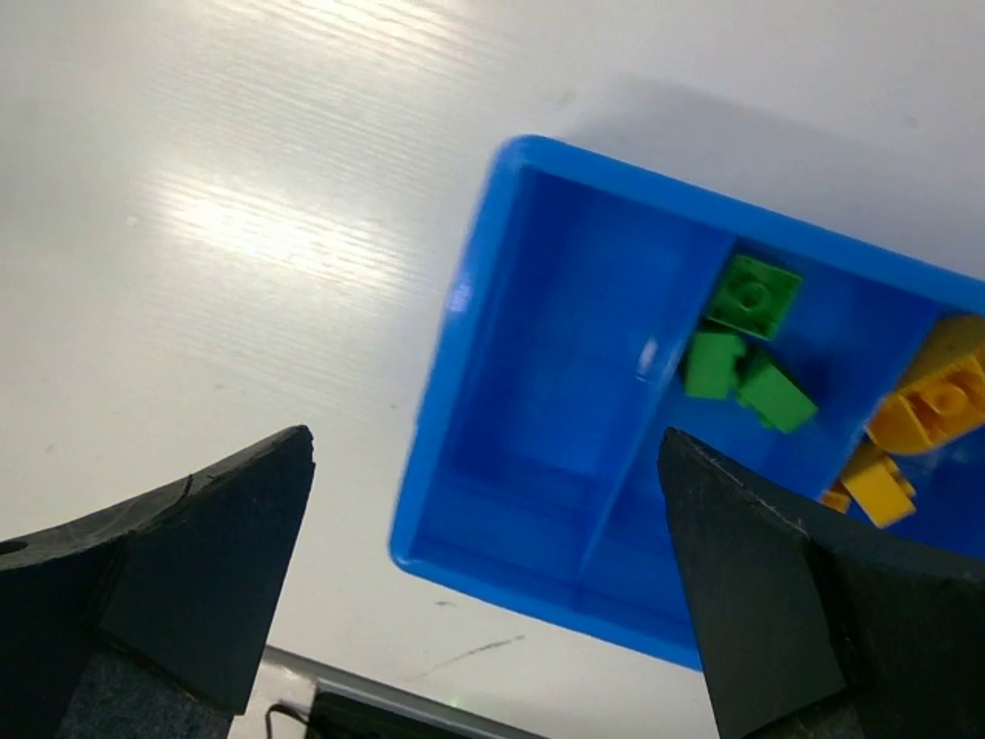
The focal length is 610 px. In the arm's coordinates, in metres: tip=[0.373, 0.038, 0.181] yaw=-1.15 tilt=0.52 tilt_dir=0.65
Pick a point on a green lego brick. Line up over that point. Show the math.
Green lego brick: pixel (757, 291)
Spot straight below the gripper: (539, 283)
Offset right in the image ≈ 0.101 m
Offset up in the image ≈ 0.004 m
Image right, in the arm's axes = (cos(yaw), sin(yaw)) = (cos(-1.15), sin(-1.15)) = (0.408, -0.913)
Image up, in the arm's axes = (-sin(yaw), cos(yaw)) = (0.913, 0.408)
Move = offset right · image right + offset up · image up = 0.101 · (0.408, -0.913) + 0.004 · (0.913, 0.408) = (0.045, -0.091) m
Target = tip + move = (0.373, 0.038) + (0.045, -0.091) = (0.418, -0.053) m
Length of the move = √(0.045² + (-0.091)²) = 0.102 m
Lined up before moving (within 0.02 m)? 0.102 ≥ 0.02, so no
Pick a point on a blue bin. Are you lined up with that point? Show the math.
Blue bin: pixel (531, 507)
Spot straight below the gripper: (539, 283)
Offset right in the image ≈ -0.001 m
Offset up in the image ≈ -0.124 m
Image right, in the arm's axes = (cos(yaw), sin(yaw)) = (cos(-1.15), sin(-1.15)) = (0.408, -0.913)
Image up, in the arm's axes = (-sin(yaw), cos(yaw)) = (0.913, 0.408)
Move = offset right · image right + offset up · image up = -0.001 · (0.408, -0.913) + (-0.124) · (0.913, 0.408) = (-0.114, -0.050) m
Target = tip + move = (0.373, 0.038) + (-0.114, -0.050) = (0.259, -0.012) m
Length of the move = √((-0.114)² + (-0.050)²) = 0.124 m
Lined up (within 0.02 m)? 0.124 ≥ 0.02, so no
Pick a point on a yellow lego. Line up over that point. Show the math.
Yellow lego: pixel (873, 478)
Spot straight below the gripper: (539, 283)
Offset right in the image ≈ 0.162 m
Offset up in the image ≈ -0.080 m
Image right, in the arm's axes = (cos(yaw), sin(yaw)) = (cos(-1.15), sin(-1.15)) = (0.408, -0.913)
Image up, in the arm's axes = (-sin(yaw), cos(yaw)) = (0.913, 0.408)
Move = offset right · image right + offset up · image up = 0.162 · (0.408, -0.913) + (-0.080) · (0.913, 0.408) = (-0.007, -0.181) m
Target = tip + move = (0.373, 0.038) + (-0.007, -0.181) = (0.366, -0.143) m
Length of the move = √((-0.007)² + (-0.181)²) = 0.181 m
Lined up before moving (within 0.02 m)? 0.181 ≥ 0.02, so no
